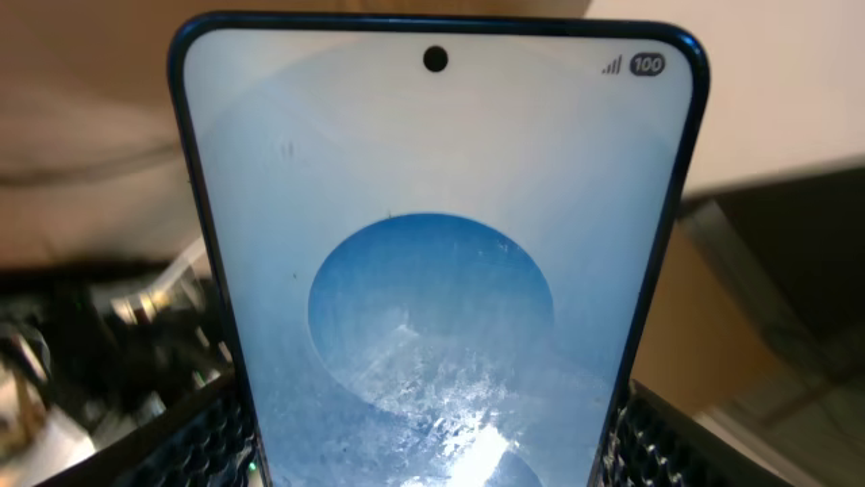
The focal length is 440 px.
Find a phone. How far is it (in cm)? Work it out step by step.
Location: (437, 157)
Edges: (208, 248), (661, 258)
Size in pixels = √((661 - 208)² + (258 - 248)²) = 453 px
Actual size ≈ 7.6 cm
Depth = focal length · actual size / size in pixels = 440 · 7.6 / 453 = 7.4 cm
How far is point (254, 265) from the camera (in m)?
0.07
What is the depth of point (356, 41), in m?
0.06
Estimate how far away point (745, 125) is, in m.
0.57
